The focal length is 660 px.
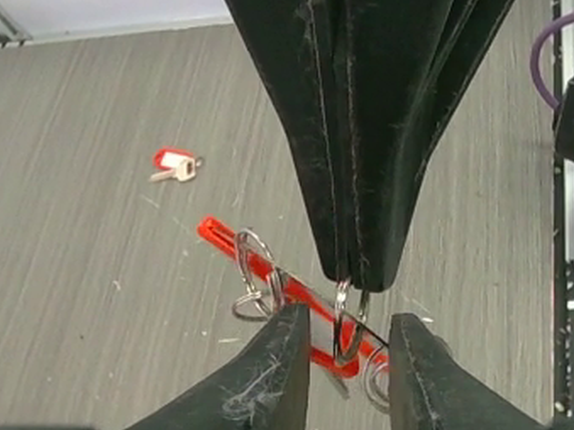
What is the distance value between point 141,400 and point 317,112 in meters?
0.509

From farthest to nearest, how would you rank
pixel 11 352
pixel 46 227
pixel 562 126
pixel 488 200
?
pixel 46 227, pixel 11 352, pixel 488 200, pixel 562 126

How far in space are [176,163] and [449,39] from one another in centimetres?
59.2

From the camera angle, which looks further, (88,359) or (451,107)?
(88,359)

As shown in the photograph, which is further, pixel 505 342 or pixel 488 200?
pixel 488 200

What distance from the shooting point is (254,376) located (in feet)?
0.329

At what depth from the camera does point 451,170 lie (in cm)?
57.7

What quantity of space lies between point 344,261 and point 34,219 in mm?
653

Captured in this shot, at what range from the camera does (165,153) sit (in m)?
0.701

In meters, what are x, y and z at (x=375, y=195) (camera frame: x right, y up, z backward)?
(0.015, 0.003, -0.113)

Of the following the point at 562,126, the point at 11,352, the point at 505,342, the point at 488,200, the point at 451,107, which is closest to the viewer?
the point at 451,107

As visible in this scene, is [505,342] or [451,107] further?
[505,342]

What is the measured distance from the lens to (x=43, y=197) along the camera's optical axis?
0.734 m

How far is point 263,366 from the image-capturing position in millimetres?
105

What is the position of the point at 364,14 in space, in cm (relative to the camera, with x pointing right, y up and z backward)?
(1.1, 2.7, -9.0)

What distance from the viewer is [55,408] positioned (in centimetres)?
59.3

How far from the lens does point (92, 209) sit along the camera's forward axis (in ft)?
2.296

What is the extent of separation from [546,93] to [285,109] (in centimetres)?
50.4

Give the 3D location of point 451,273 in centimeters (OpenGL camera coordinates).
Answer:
(13.4, -4.7, -52.7)

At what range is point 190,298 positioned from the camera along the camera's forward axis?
23.72 inches

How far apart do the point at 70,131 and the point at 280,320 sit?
69.6 centimetres

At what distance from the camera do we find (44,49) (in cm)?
87.0
